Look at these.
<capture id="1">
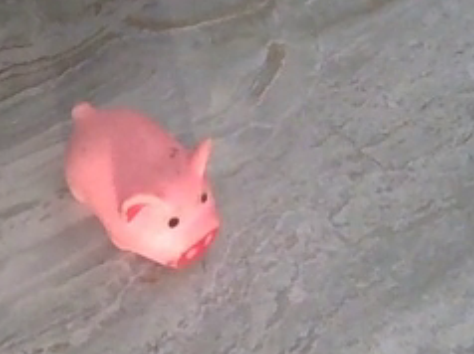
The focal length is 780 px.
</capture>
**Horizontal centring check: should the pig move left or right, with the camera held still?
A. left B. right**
B.

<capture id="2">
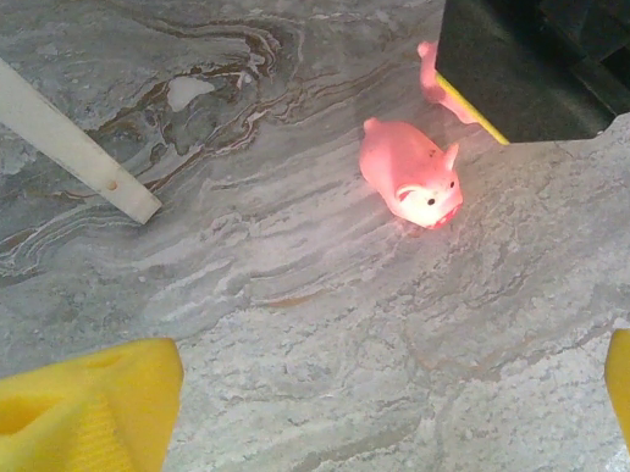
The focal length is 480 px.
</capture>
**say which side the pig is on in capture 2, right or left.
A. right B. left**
A.

